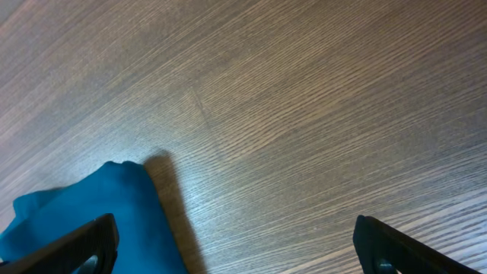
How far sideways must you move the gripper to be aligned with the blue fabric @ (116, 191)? Should be 0.143 m to the left.
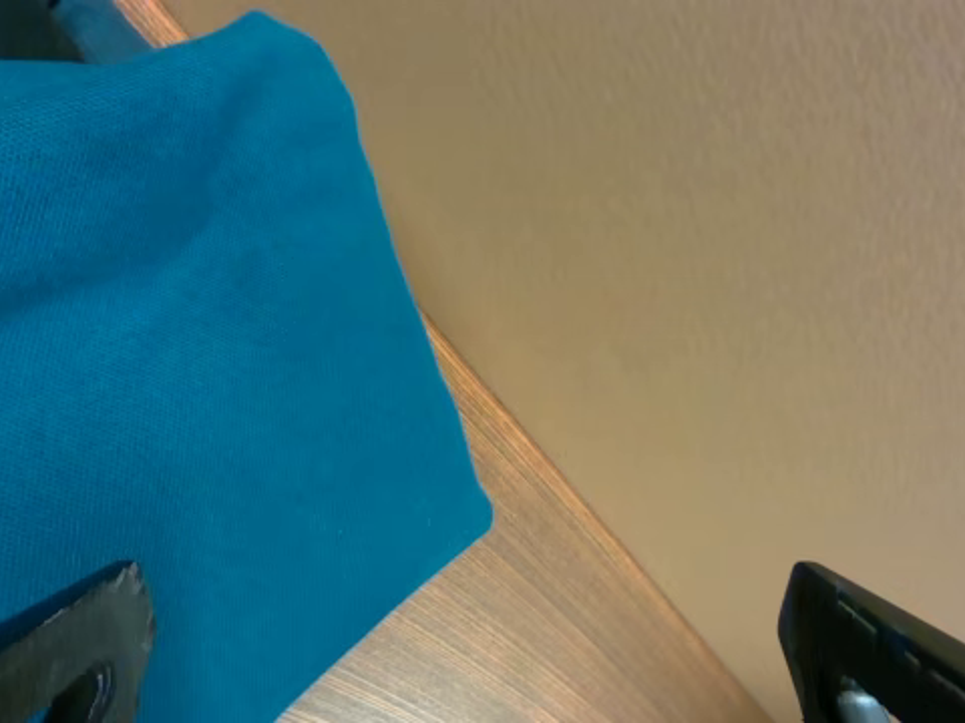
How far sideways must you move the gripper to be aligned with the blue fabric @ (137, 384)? Should be 0.082 m to the left.
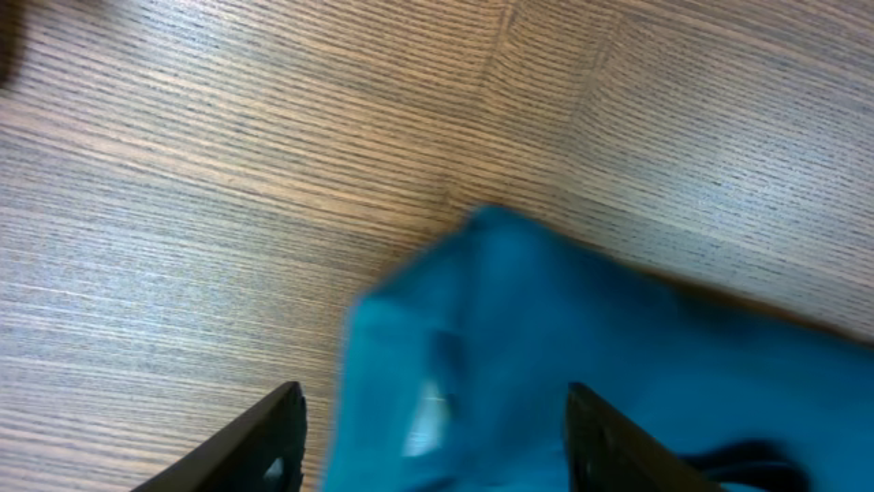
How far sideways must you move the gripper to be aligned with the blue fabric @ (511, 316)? Should be 0.032 m to the right.
